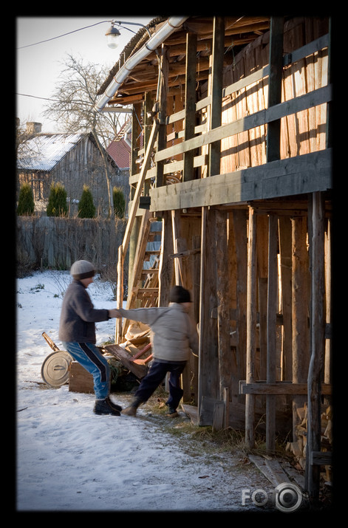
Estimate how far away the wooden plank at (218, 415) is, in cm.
750.4
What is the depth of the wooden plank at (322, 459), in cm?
525.0
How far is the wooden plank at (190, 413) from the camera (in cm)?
819.5
